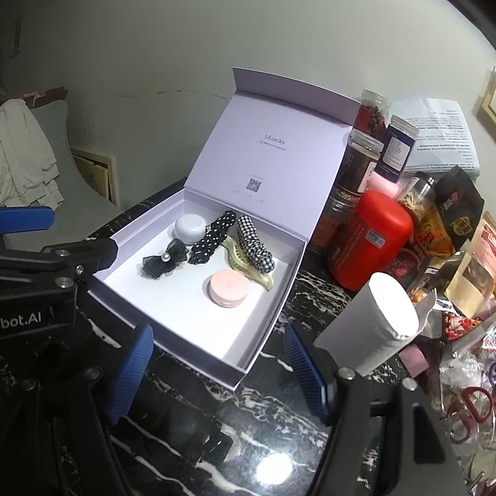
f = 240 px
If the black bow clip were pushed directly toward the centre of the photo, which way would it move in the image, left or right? right
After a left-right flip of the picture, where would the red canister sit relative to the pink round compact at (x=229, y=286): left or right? left
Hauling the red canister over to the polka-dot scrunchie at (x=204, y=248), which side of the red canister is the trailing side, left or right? right
